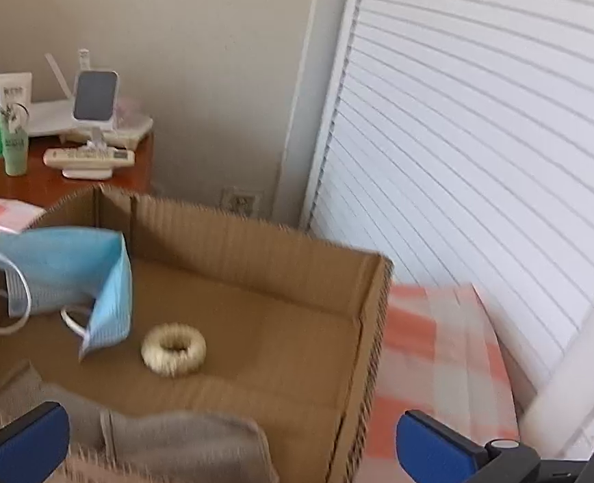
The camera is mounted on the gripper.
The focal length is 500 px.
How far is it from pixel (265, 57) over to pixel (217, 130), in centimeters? 17.7 cm.
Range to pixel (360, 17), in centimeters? 84.8 cm.
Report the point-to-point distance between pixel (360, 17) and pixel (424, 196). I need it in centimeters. 40.3 cm.
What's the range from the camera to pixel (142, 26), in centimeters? 86.6 cm.
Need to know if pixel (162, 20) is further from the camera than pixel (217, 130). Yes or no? No.
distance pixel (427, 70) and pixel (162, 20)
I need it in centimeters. 51.3 cm.
